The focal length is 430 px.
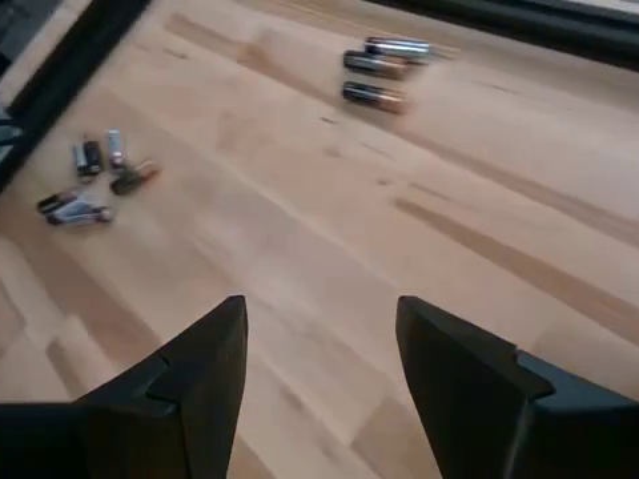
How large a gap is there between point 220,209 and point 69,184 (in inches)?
7.94

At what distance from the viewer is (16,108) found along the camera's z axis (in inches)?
19.27

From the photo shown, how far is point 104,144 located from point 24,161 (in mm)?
129

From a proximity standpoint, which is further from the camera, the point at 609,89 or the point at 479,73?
the point at 479,73

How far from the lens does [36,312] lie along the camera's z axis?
1.250 feet

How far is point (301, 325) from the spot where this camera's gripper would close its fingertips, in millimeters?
180

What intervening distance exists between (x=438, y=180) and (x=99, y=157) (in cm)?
32.8

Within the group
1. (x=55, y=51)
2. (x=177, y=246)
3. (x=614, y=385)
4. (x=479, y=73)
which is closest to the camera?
(x=614, y=385)

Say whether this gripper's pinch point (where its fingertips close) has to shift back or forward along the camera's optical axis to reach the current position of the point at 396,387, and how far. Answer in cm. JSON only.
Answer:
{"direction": "forward", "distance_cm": 14.1}

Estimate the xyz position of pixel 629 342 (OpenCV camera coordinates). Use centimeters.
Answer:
(15.0, 5.0, 22.1)

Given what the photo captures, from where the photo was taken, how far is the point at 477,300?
0.827ft

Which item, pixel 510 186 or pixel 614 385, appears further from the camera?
pixel 510 186

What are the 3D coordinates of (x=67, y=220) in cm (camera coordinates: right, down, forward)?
(-24.4, -1.9, 40.0)

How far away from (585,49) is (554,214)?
4.39 inches

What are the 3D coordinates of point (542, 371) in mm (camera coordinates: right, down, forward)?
(35, 21, 71)

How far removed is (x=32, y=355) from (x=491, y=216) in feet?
1.274

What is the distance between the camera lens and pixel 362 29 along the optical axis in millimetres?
355

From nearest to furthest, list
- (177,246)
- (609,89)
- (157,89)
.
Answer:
(609,89) < (177,246) < (157,89)

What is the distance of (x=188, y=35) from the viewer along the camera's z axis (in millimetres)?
443

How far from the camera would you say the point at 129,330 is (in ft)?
1.096

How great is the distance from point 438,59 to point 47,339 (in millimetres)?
396

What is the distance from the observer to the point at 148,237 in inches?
14.26

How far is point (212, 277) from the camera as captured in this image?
323mm

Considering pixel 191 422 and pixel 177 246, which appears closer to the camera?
pixel 191 422

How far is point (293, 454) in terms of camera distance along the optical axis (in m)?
0.257

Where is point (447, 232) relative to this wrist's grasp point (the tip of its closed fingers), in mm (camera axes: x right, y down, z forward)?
(76, -23, 162)

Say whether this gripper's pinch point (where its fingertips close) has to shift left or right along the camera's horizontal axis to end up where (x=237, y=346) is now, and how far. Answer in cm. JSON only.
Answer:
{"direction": "left", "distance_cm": 1.9}
